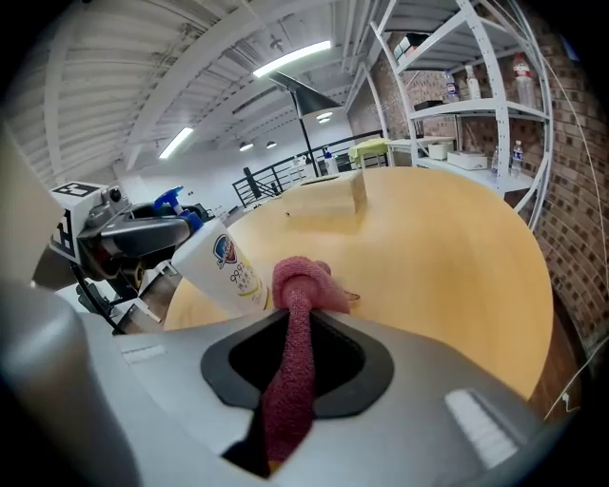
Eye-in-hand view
3D distance between the surface at (222, 161) and the cloth @ (294, 322) ... 5.993 m
sensor-to-cloth @ (294, 322) distance ... 0.094 m
estimated 3D distance, the surface at (260, 302) to the surface at (251, 152) ... 6.191 m
the surface at (424, 178) rearward offset from the surface at (405, 224) ... 0.128 m
camera-to-surface at (235, 230) distance ... 0.574 m
which farther the surface at (260, 302) or the surface at (222, 161) ... the surface at (222, 161)
the surface at (251, 152) camera range ... 4.954 m
